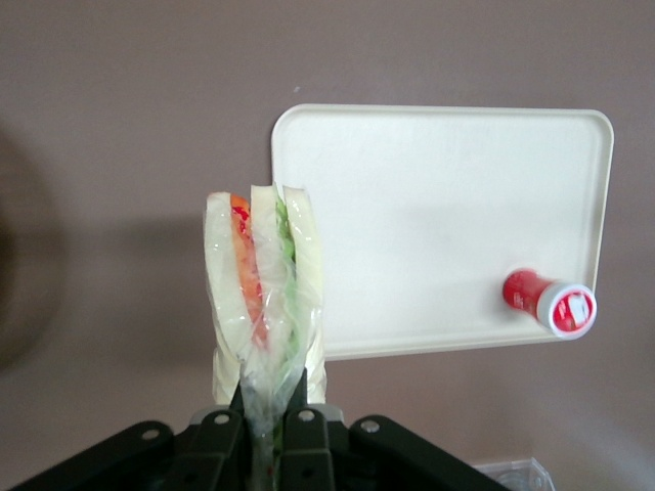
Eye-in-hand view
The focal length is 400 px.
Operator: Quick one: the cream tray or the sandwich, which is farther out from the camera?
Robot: the cream tray
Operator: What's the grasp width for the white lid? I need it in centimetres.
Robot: 5.8cm
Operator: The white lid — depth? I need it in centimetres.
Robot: 40.0cm
